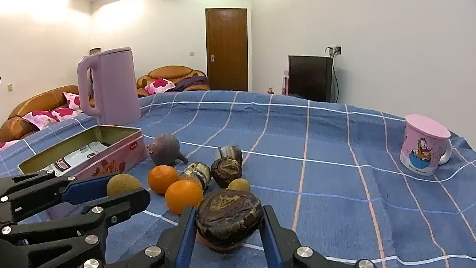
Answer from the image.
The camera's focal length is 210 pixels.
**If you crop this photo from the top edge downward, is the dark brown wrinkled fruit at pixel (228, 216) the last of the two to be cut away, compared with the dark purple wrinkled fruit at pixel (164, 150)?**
yes

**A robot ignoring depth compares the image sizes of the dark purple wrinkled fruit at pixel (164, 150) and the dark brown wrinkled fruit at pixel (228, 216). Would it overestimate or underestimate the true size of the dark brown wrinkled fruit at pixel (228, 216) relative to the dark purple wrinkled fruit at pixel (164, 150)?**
overestimate

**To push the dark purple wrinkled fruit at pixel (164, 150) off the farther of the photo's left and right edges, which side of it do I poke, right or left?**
left

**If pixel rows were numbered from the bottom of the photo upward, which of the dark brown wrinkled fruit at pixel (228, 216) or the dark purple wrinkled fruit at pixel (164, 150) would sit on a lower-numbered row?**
the dark brown wrinkled fruit

